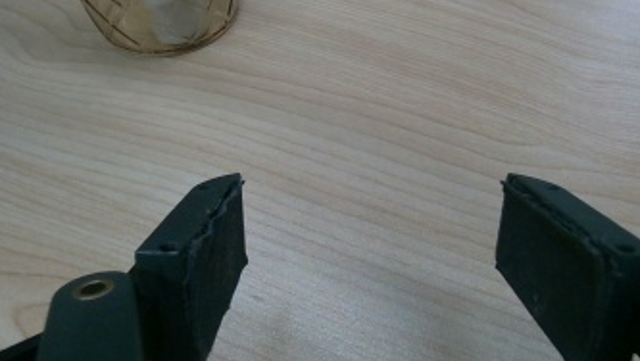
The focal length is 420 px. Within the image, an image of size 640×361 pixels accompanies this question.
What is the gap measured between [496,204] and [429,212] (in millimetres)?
25

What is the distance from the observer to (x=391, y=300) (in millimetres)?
131

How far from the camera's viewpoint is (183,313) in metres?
0.07

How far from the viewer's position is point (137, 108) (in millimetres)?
181

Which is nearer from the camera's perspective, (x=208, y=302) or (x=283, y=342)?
(x=208, y=302)

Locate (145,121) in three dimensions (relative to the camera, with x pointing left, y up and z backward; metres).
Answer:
(0.072, 0.024, -0.176)

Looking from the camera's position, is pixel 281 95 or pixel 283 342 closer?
pixel 283 342

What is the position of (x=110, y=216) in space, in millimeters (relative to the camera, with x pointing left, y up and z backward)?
(75, -13, -152)

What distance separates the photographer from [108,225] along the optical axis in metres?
0.15

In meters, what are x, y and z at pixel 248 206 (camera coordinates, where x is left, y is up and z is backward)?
(0.025, -0.009, -0.152)

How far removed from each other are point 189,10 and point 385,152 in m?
0.11

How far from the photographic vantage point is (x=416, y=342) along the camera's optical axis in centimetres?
12.4

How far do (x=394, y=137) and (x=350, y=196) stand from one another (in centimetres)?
3.3

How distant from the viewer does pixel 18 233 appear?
0.15 m

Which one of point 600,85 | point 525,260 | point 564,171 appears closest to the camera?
point 525,260

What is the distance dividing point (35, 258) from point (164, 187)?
4.7 centimetres

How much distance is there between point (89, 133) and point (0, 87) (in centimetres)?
5.6

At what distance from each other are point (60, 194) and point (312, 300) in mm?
102

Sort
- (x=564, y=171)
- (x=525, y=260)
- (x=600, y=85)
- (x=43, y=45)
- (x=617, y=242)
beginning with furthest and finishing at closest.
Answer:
1. (x=43, y=45)
2. (x=600, y=85)
3. (x=564, y=171)
4. (x=525, y=260)
5. (x=617, y=242)

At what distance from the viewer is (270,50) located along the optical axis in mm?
198

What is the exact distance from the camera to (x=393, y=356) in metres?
0.12

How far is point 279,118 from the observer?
175 millimetres

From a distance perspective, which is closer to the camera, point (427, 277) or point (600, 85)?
point (427, 277)
